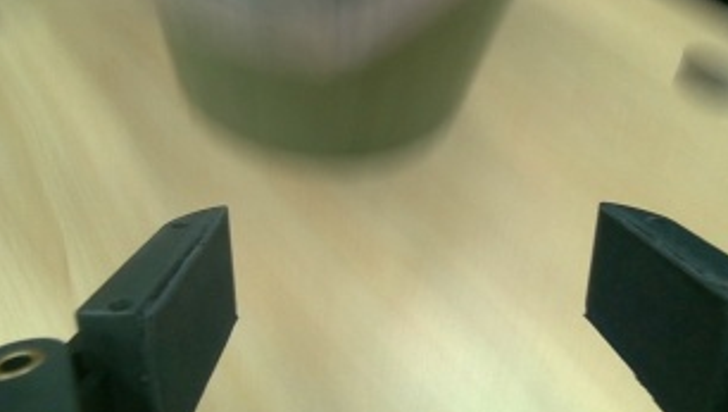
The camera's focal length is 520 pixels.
Do you think the spot at pixel (331, 113) or the spot at pixel (286, 403) is closer to the camera?
Answer: The spot at pixel (286, 403).
Do you think the spot at pixel (462, 234) or the spot at pixel (562, 82) is closer to the camera?
Answer: The spot at pixel (462, 234).
Do you think the spot at pixel (236, 94) or the spot at pixel (153, 8) is closer to the camera?
Answer: The spot at pixel (236, 94).
